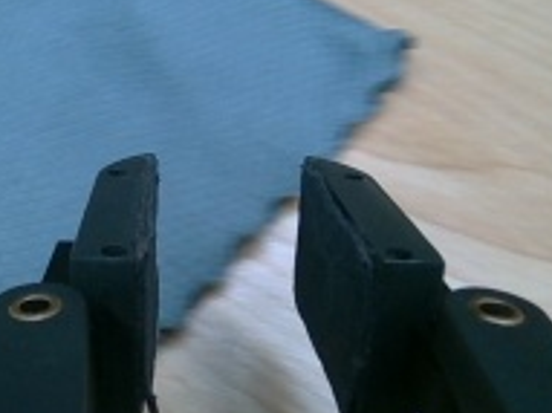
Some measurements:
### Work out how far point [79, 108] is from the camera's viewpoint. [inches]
Approximately 6.2 inches.

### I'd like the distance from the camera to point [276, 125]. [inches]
Approximately 6.3 inches.

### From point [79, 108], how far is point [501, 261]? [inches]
Approximately 4.2 inches.

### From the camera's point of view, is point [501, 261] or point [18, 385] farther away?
Point [501, 261].

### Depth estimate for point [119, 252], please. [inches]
Approximately 2.8 inches.

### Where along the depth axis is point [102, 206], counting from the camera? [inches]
Approximately 3.2 inches.

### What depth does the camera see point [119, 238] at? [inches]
Approximately 2.9 inches.

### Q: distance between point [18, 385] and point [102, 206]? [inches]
Approximately 1.2 inches.

